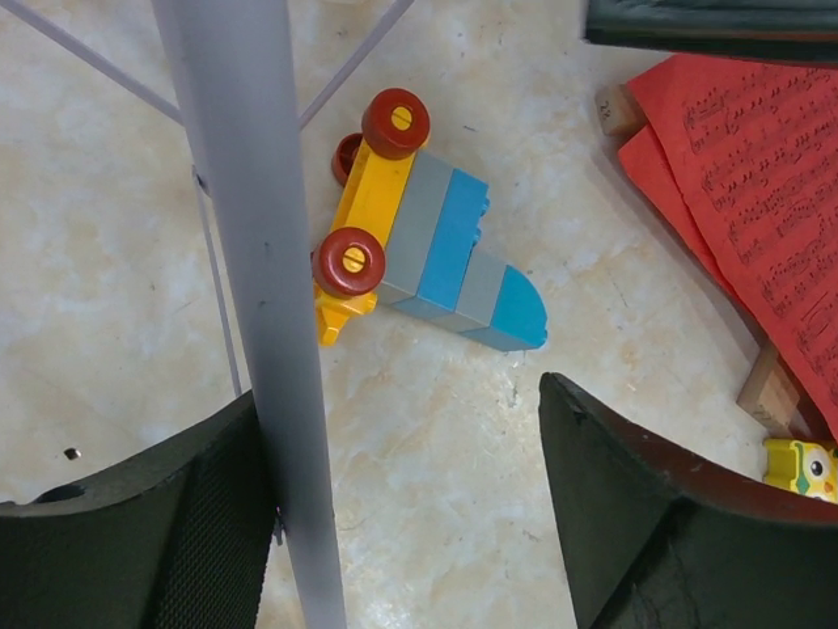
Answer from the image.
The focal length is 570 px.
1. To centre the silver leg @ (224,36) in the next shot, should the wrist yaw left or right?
left
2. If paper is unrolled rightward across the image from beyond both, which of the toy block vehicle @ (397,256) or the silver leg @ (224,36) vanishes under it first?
the silver leg
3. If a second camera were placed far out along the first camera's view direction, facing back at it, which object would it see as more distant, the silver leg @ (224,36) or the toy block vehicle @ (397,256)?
the silver leg
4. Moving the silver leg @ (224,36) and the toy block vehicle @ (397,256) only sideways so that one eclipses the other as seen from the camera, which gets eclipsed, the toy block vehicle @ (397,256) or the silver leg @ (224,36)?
the toy block vehicle
